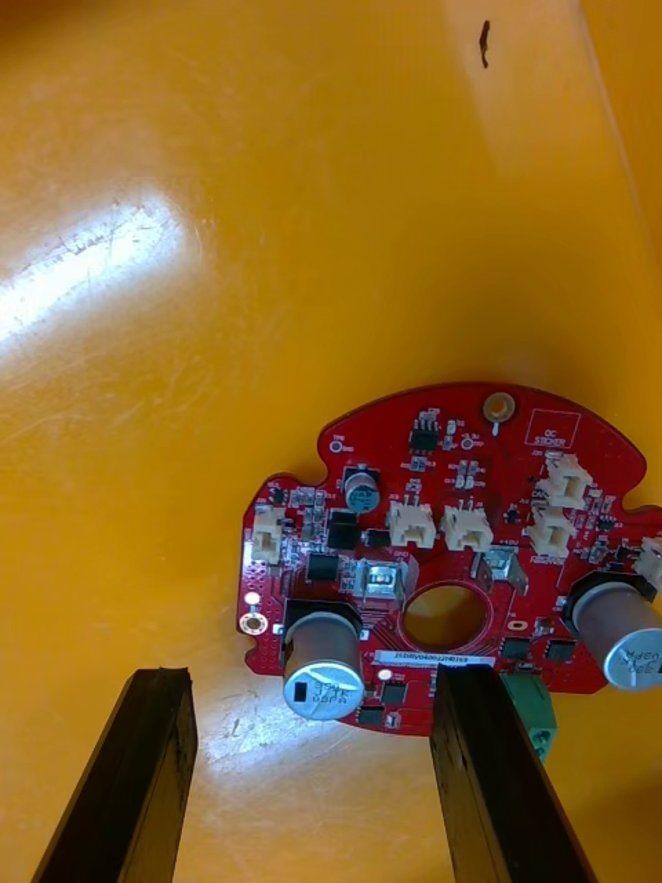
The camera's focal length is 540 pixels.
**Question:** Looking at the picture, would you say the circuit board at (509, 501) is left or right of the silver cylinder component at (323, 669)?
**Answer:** Right

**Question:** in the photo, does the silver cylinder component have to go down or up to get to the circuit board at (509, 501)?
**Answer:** Up

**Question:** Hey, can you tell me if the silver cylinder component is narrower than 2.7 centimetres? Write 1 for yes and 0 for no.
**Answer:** 1

